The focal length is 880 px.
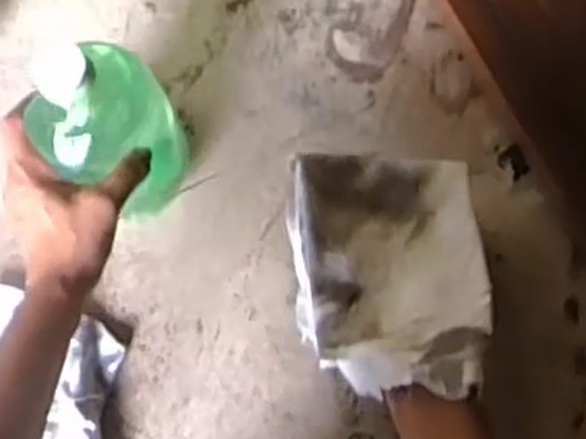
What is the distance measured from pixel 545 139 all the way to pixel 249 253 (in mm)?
242

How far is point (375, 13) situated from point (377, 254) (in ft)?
0.750

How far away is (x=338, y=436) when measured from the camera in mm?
640

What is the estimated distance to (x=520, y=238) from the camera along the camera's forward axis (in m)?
0.665

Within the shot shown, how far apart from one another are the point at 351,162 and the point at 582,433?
0.262m

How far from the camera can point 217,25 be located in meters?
0.714

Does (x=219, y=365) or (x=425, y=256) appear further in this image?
(x=219, y=365)

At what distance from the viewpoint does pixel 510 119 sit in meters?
0.675

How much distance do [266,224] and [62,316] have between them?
199mm

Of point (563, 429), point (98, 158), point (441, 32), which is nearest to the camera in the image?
point (98, 158)

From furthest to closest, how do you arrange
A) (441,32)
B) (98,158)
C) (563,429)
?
(441,32)
(563,429)
(98,158)

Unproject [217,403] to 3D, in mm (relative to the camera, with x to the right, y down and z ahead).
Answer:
(-55, 135, 648)

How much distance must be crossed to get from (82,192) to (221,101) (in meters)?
0.187

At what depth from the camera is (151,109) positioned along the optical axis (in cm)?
56.7

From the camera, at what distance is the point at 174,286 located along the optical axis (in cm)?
67.0

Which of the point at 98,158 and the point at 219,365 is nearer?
the point at 98,158

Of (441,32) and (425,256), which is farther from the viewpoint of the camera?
(441,32)

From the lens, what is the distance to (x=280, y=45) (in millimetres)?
711

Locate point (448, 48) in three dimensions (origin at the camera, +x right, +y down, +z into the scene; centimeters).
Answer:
(12.5, -13.8, 70.7)

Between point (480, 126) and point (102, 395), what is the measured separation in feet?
1.152

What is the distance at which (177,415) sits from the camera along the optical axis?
0.645 meters

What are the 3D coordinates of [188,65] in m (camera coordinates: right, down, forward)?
(-0.083, -0.123, 0.705)

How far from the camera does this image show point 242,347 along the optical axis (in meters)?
0.660
